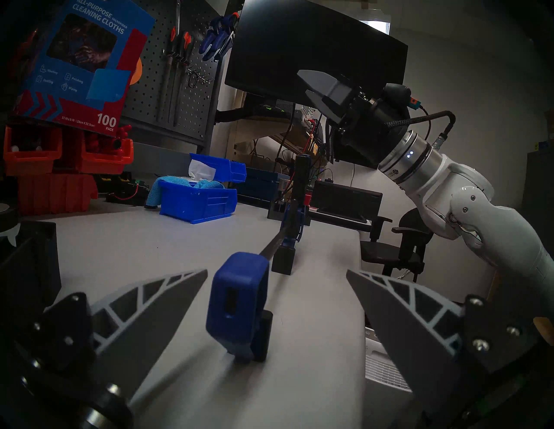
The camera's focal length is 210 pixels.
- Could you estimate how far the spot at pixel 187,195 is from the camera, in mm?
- Its depth is about 425 millimetres.
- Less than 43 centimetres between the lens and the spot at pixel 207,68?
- No
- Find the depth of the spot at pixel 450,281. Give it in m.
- It's 2.058 metres away.
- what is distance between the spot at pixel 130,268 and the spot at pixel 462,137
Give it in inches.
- Somewhere around 112.3 inches.
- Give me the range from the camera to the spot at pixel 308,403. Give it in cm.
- Around 10.8 centimetres.
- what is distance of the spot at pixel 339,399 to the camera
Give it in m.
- It's roughly 0.112 metres from the lens.
